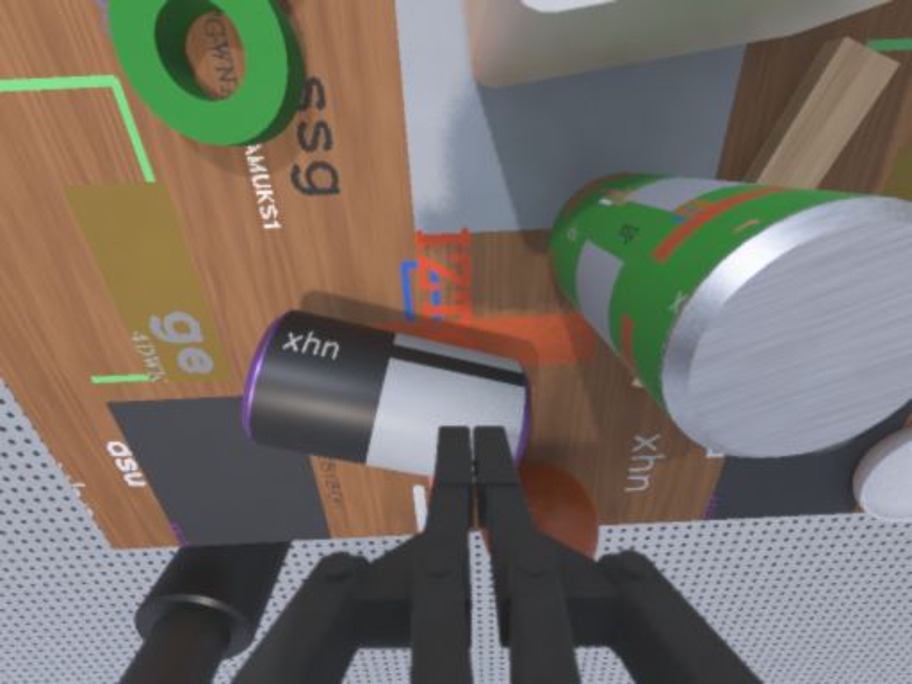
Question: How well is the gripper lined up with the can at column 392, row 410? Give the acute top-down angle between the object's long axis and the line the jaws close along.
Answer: 15°.

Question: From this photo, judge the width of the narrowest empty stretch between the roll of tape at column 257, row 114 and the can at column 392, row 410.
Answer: 0.070 m.

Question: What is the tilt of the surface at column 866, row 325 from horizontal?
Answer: 0°.

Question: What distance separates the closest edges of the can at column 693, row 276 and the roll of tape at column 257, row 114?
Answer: 0.124 m.

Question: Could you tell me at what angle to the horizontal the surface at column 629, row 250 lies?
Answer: 90°.

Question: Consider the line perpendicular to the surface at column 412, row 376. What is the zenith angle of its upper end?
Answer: 55°.

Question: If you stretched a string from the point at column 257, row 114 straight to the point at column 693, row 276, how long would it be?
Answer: 0.164 m.

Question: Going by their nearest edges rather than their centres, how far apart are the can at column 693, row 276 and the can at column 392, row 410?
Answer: 0.038 m.

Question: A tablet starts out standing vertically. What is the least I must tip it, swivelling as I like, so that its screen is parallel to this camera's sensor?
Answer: 64°.

